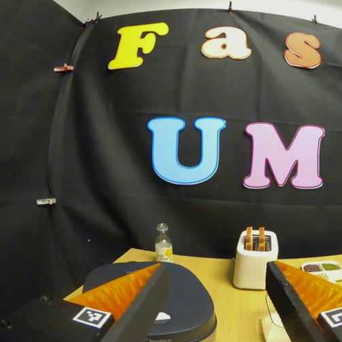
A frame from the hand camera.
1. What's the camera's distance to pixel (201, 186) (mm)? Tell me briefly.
Pixel (201, 186) has a depth from the camera of 904 millimeters.
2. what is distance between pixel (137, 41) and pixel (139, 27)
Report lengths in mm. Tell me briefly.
The estimated distance from pixel (139, 27) to pixel (137, 41) is 134 millimeters.
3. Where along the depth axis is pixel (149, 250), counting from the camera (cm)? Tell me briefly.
Looking through the camera, pixel (149, 250) is about 94.6 centimeters away.
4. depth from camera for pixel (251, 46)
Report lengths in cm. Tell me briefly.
Relative to the camera, pixel (251, 46) sits at a depth of 85.7 centimeters.
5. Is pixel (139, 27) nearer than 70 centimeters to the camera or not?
Nope.
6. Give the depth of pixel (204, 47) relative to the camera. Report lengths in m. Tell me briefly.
The distance from the camera to pixel (204, 47) is 0.903 meters.
